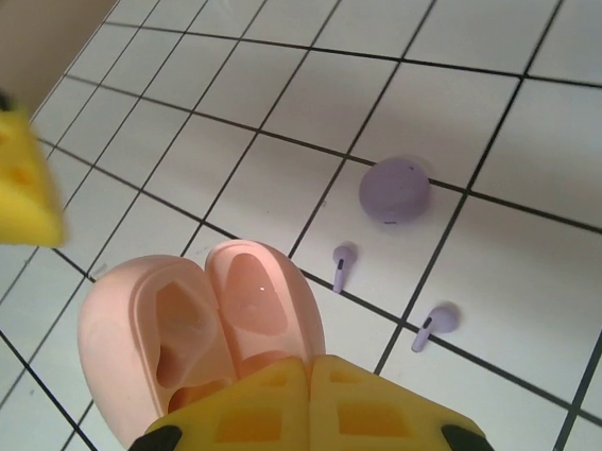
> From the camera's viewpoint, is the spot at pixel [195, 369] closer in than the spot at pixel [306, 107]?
yes
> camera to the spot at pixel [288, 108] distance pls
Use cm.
39.1cm
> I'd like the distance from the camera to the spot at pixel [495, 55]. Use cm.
32.2cm
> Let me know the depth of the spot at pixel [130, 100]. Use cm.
51.2cm
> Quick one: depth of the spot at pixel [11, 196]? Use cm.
10.2cm
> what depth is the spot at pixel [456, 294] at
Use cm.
26.3cm
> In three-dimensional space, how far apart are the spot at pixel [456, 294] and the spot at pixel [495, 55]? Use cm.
19.1cm
